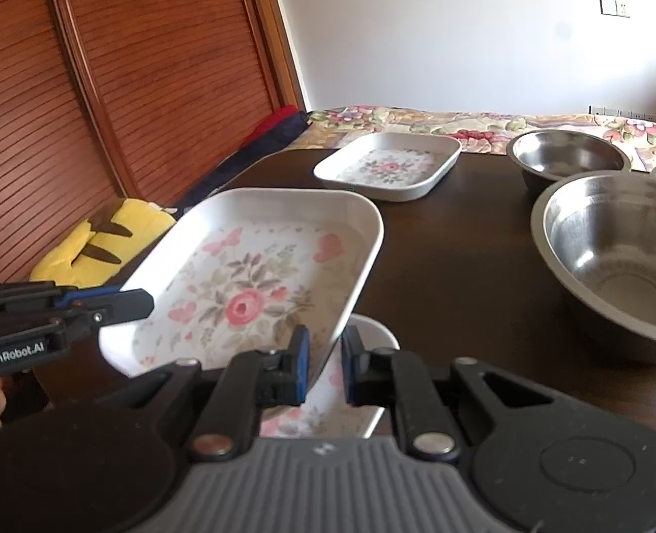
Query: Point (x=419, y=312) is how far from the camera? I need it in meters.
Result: 0.239
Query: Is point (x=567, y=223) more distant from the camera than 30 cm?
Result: no
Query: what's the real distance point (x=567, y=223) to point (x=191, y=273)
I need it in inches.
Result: 9.5
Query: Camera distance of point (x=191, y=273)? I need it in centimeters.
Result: 20.8
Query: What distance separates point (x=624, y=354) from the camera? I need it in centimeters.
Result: 16.3
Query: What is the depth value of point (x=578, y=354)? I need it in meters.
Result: 0.178
